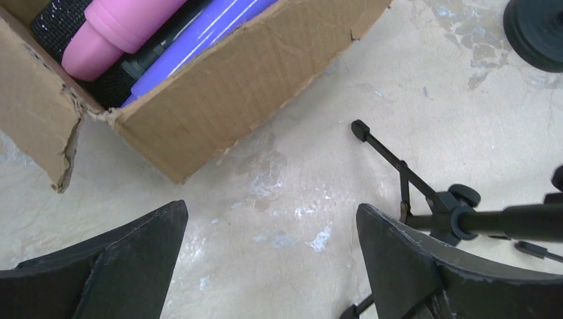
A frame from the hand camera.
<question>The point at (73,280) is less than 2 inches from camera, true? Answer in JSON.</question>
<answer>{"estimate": false}</answer>
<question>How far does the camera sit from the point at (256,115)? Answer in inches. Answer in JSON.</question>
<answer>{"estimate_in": 7.4}</answer>
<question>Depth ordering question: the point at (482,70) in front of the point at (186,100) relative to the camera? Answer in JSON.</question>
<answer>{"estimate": false}</answer>
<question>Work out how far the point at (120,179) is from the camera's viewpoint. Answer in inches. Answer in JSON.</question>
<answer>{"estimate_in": 9.9}</answer>
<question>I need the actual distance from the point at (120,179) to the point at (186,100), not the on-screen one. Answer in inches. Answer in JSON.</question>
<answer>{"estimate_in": 5.9}</answer>
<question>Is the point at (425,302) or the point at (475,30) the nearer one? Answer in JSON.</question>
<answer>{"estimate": "point at (425,302)"}</answer>
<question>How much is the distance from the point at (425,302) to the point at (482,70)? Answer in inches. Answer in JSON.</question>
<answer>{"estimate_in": 13.2}</answer>
